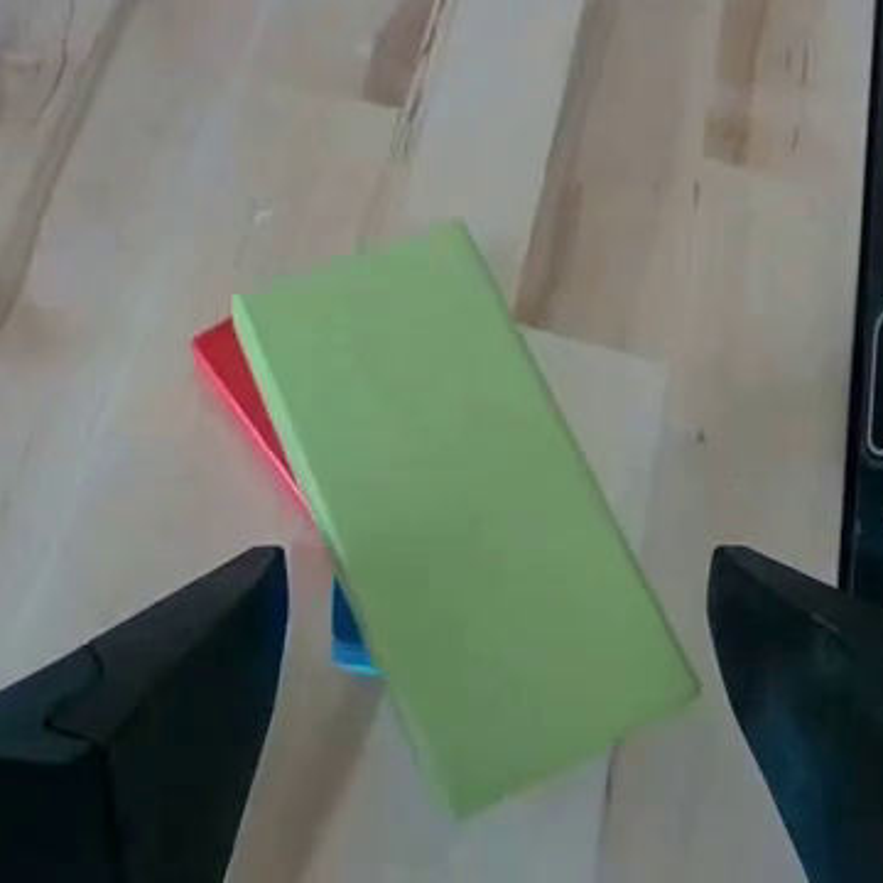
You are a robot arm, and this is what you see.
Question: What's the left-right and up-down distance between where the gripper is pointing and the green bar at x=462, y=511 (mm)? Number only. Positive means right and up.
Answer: (-7, 20)

